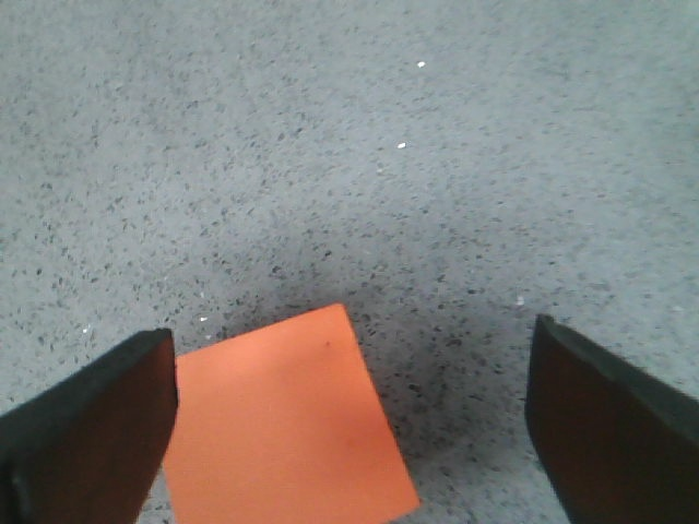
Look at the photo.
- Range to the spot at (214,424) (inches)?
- The depth is 5.8 inches.
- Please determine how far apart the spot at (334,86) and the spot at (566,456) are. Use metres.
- Somewhere around 0.217 metres.
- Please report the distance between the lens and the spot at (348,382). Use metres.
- It's 0.155 metres away.
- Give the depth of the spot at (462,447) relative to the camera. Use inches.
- Around 8.2 inches.
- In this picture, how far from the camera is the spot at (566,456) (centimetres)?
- 9.3 centimetres from the camera.
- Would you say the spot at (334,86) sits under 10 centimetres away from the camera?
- no
